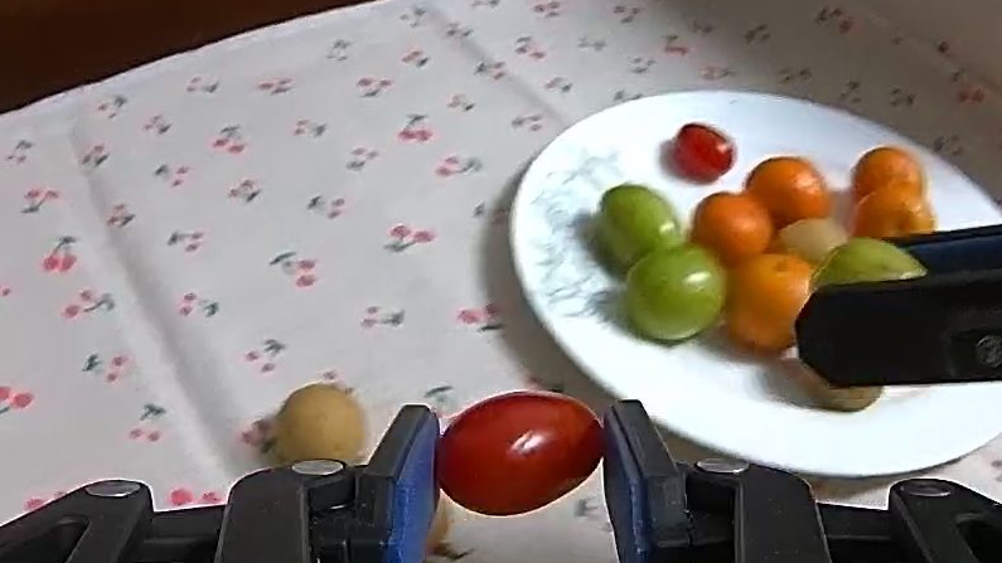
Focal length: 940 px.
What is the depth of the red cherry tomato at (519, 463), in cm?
15.3
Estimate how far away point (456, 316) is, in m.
0.311
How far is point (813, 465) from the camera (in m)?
0.255
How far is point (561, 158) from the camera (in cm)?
36.5
